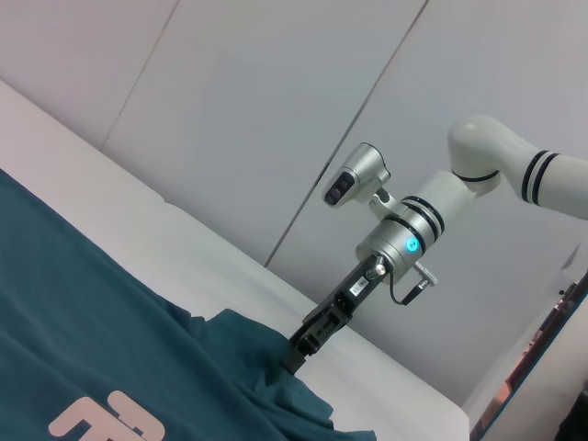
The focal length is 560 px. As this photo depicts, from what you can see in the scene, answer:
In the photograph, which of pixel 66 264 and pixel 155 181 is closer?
pixel 66 264

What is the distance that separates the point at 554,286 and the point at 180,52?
2.370 feet

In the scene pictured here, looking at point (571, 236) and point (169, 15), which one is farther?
point (169, 15)

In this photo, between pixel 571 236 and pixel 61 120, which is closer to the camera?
pixel 571 236

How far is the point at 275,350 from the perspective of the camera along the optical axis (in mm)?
577

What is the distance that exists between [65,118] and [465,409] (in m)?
0.87

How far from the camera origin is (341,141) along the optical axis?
92.2 centimetres

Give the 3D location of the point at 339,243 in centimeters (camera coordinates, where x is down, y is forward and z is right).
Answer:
(3.3, 92.6, 8.5)

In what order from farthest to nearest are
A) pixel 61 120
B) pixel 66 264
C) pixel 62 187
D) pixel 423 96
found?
pixel 61 120, pixel 423 96, pixel 62 187, pixel 66 264

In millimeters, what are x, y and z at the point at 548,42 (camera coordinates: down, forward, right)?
(-264, 821, 379)

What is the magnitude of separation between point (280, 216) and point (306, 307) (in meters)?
0.18

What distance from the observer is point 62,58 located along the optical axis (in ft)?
3.48

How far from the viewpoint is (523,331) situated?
84.6 centimetres

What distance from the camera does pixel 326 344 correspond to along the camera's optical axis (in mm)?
753

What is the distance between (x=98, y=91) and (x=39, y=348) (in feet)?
2.48

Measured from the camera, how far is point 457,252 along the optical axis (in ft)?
2.85

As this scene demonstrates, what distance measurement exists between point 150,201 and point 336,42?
0.40m

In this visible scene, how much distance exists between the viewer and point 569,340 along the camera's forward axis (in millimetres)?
2260

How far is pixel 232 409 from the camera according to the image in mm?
457

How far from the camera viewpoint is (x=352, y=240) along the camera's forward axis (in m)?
0.92

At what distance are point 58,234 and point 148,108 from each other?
48.6cm

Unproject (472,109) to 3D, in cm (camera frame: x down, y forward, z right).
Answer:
(-17.4, 85.6, 28.0)

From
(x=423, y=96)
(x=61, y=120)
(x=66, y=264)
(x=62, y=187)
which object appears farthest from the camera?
(x=61, y=120)
